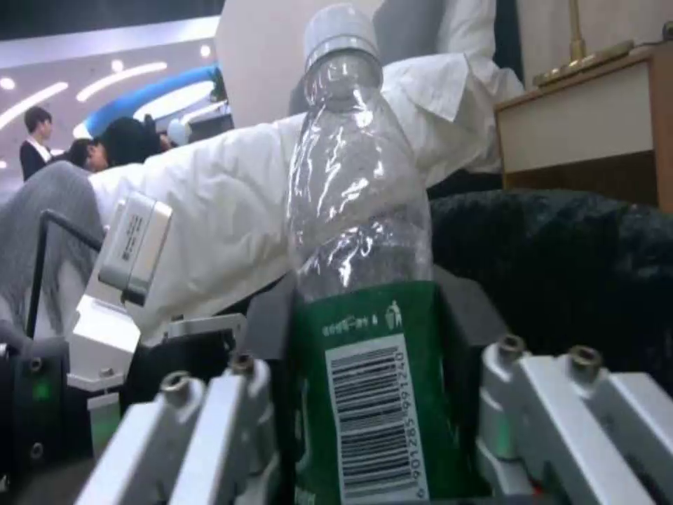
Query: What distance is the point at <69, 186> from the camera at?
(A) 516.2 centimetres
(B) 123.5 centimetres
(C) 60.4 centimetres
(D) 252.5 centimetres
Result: C
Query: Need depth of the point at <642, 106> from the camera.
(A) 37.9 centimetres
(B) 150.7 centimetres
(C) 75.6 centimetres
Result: C
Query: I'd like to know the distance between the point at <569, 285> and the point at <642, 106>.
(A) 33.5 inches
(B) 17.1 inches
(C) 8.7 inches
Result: A
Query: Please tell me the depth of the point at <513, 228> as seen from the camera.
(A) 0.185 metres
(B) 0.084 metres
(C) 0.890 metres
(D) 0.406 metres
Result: A
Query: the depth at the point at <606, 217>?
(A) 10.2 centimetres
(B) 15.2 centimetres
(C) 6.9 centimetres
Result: B
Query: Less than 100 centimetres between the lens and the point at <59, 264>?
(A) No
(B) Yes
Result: B
